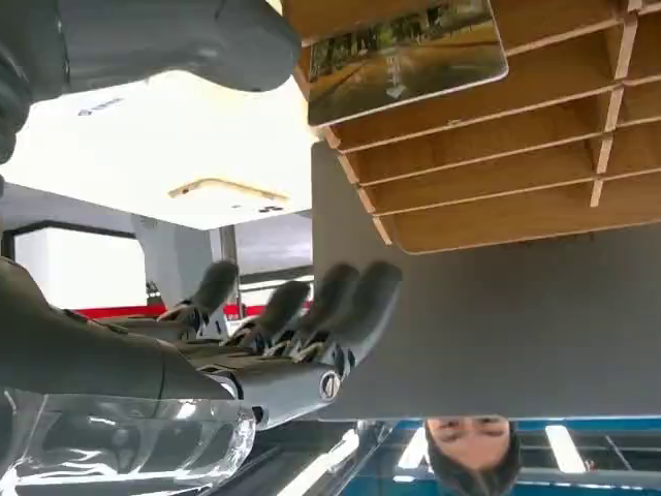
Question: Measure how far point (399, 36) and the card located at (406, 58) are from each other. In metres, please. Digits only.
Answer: 0.01

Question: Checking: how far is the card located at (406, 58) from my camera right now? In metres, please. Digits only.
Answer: 0.12

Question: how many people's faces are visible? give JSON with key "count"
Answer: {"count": 1}

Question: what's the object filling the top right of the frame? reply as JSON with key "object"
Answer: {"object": "wooden tray with compartments"}

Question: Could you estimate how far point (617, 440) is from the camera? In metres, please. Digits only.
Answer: 4.56

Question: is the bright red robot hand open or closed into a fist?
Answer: Hand is dark grey, not red; it's open.

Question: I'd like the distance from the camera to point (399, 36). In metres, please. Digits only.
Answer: 0.12

